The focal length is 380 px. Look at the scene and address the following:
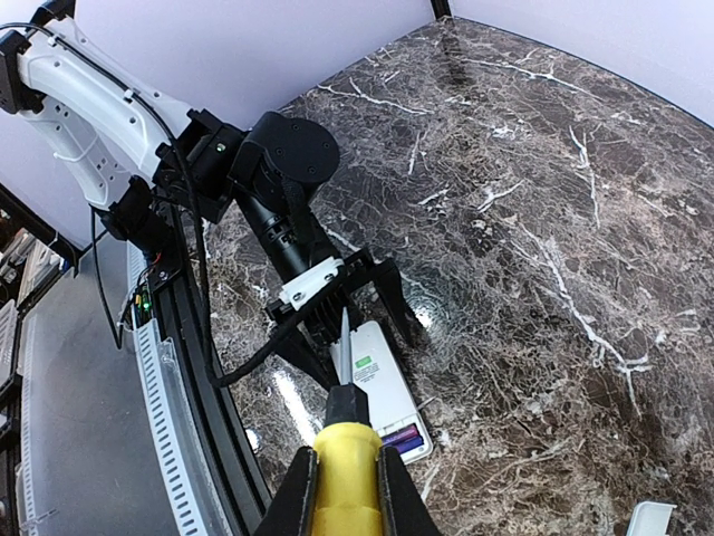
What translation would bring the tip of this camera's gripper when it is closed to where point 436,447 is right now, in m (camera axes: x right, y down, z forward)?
(0.076, 0.099, 0.200)

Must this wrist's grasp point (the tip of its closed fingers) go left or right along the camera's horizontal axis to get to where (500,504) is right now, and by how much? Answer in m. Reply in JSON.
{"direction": "right", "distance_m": 0.122}

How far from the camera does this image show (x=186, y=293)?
509 millimetres

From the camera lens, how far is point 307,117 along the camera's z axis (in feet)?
2.117

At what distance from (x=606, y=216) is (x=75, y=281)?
918 mm

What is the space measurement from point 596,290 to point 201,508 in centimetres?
45.2

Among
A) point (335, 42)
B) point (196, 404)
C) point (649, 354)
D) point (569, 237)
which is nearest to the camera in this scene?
point (649, 354)

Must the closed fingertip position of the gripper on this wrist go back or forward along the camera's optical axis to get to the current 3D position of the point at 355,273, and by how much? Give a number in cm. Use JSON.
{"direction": "forward", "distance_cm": 22.1}

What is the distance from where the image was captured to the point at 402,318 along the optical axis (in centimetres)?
33.1

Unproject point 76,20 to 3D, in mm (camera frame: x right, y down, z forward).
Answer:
(-461, -423, 442)

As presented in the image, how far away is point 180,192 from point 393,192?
259 millimetres

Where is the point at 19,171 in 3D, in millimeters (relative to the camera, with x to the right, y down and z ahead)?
(-648, -193, 548)

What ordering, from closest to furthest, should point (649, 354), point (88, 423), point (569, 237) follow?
point (649, 354) < point (569, 237) < point (88, 423)

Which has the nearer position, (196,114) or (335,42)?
(196,114)

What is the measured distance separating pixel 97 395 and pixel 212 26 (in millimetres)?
656

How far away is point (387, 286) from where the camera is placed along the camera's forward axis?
1.047 ft

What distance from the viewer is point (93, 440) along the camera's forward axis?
0.427m

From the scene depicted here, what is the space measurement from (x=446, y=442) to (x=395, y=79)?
0.579 meters

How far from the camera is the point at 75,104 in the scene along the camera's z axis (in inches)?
10.26

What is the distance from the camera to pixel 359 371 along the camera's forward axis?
0.348 metres

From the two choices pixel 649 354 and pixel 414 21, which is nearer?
pixel 649 354

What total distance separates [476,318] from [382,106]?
1.298 ft

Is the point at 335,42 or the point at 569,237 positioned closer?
the point at 569,237

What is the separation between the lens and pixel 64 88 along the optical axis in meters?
0.248

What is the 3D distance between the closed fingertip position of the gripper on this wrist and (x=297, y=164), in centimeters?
21.3

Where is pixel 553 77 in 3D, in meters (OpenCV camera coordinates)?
(0.321, -0.296, 0.483)

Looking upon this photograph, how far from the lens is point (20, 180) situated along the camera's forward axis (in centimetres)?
55.8
